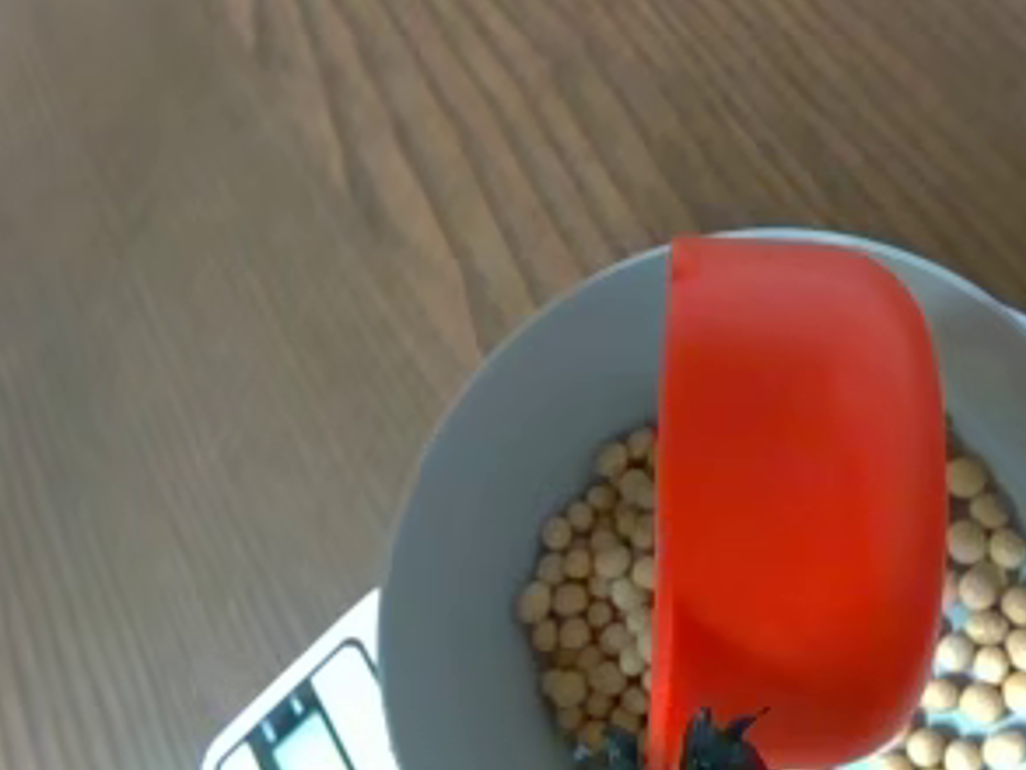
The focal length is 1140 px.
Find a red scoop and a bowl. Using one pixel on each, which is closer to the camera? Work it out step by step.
Red scoop: pixel (803, 495), depth ≈ 11.6 cm
Bowl: pixel (453, 565), depth ≈ 20.4 cm
Depths: 11.6 < 20.4
Closer: red scoop
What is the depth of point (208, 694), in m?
0.30
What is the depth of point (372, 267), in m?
0.32
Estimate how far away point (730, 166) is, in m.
0.29
